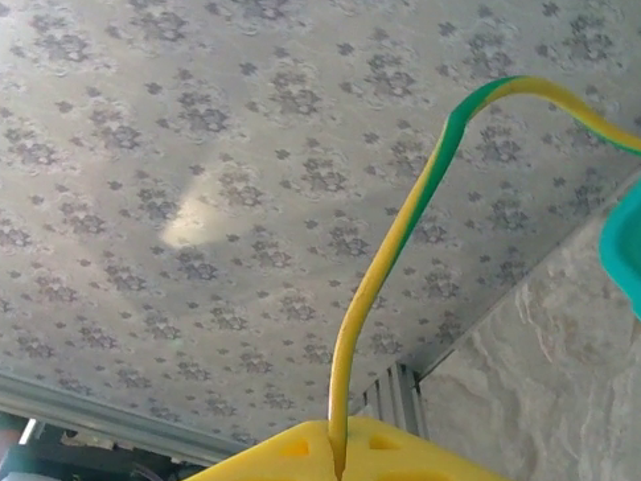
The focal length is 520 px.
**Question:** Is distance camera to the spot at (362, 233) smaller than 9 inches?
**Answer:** no

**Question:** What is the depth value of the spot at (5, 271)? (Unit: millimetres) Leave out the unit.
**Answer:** 593

